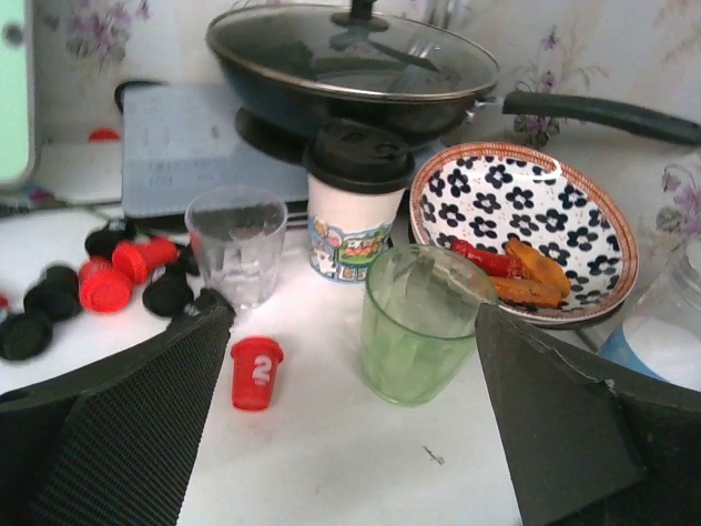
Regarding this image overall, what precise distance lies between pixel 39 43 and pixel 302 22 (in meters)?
0.298

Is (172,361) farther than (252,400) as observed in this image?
No

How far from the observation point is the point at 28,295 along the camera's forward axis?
30.6 cm

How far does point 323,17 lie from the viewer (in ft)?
1.646

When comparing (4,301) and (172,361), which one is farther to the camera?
(4,301)

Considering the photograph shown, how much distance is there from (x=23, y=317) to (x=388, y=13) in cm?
55.6

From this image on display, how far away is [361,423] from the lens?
0.295 meters

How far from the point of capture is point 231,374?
0.311 m

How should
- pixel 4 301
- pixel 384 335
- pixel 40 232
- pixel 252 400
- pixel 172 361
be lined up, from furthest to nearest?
pixel 40 232
pixel 4 301
pixel 252 400
pixel 384 335
pixel 172 361

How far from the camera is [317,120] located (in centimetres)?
37.9

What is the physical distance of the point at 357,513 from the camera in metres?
0.253

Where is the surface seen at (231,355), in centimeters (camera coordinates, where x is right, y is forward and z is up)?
(-8.3, 30.3, -6.5)

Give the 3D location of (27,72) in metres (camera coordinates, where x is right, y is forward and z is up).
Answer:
(-0.255, 0.342, 0.150)

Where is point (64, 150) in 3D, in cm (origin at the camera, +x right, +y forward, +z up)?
(-33.0, 50.0, 13.0)

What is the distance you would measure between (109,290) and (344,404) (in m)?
0.193

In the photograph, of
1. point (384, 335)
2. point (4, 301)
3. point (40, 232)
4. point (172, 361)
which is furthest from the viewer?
point (40, 232)

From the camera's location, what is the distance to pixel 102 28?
499 mm

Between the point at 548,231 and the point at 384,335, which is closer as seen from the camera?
the point at 384,335

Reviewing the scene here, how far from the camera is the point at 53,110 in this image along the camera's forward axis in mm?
532

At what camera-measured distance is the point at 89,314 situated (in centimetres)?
33.3

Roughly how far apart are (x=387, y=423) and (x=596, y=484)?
0.234 m

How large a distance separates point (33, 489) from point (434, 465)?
0.258 metres

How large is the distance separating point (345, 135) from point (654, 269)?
0.316 metres
